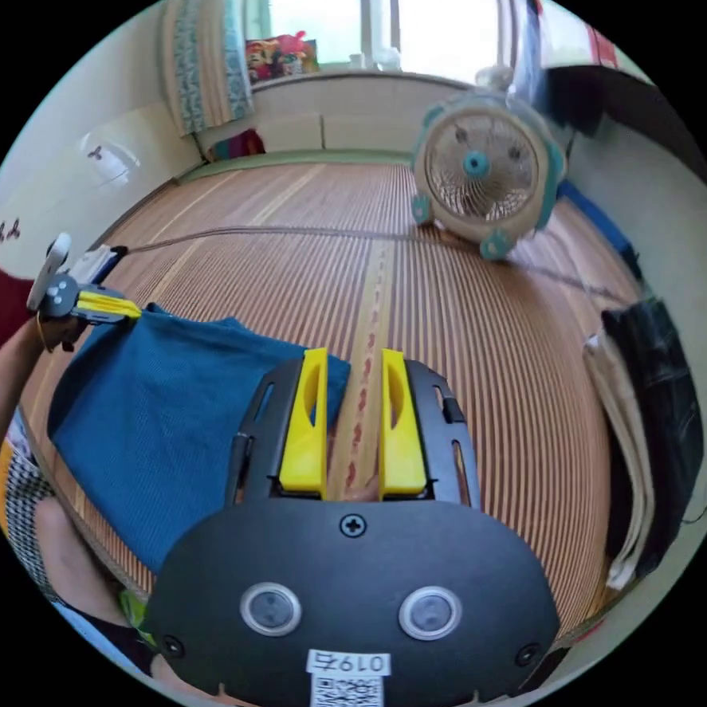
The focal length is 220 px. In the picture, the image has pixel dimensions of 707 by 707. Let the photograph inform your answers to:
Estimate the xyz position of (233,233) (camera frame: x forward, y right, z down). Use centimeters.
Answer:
(72.6, -46.8, -46.9)

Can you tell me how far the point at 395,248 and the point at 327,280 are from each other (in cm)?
25.2

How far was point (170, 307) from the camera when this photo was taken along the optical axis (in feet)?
1.745

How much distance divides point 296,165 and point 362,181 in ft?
2.311

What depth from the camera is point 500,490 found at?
294 mm

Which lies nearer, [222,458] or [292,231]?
[222,458]

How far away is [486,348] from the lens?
1.455 feet

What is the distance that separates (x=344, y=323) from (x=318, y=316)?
0.064 meters

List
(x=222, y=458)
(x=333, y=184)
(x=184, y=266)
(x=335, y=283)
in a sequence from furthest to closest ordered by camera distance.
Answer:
(x=333, y=184), (x=184, y=266), (x=335, y=283), (x=222, y=458)

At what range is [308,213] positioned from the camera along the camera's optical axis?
791mm

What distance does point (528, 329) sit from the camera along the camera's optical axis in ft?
1.545

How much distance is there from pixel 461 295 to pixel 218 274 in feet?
2.322

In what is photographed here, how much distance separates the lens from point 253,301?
528 mm

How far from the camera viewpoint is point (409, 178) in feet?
3.519

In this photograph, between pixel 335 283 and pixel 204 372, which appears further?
pixel 335 283

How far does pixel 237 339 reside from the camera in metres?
0.448

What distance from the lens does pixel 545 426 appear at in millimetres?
343

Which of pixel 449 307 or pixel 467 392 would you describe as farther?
pixel 449 307

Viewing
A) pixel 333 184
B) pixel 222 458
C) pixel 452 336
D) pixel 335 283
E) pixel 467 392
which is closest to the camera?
pixel 222 458

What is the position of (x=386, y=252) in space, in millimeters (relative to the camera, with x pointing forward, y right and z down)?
(627, 101, -303)

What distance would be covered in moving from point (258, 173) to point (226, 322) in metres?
1.535

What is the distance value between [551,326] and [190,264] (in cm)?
117.4

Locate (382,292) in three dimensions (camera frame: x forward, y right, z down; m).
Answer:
(0.532, 0.072, -0.148)
